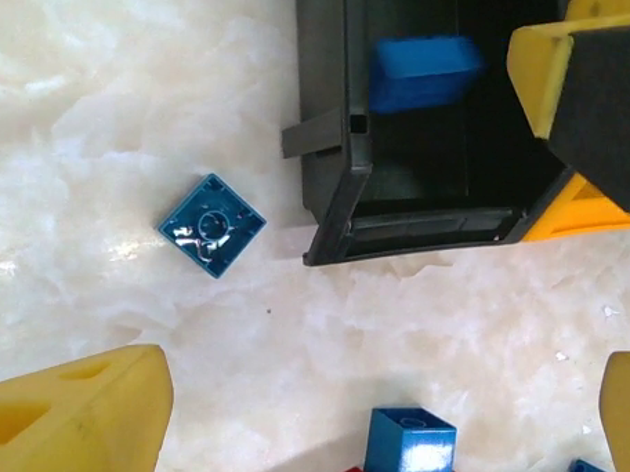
With y measured upward from the image's bottom edge, which of the blue lego at (x=214, y=222) or the blue brick at (x=416, y=73) comes first when sorting by y ascending? -> the blue lego
Could the gripper sweep through the whole right half of the photo and hit the blue brick at (x=416, y=73)? -> yes
A list of the two items meant to run from right to left was accidentally written left to right. Which item heads that mistaken list, the blue brick at (x=416, y=73) or the blue lego at (x=214, y=222)? -> the blue lego
If this photo were flipped top-to-bottom, on which side of centre would the blue lego at (x=214, y=222) be: right or left? -> left
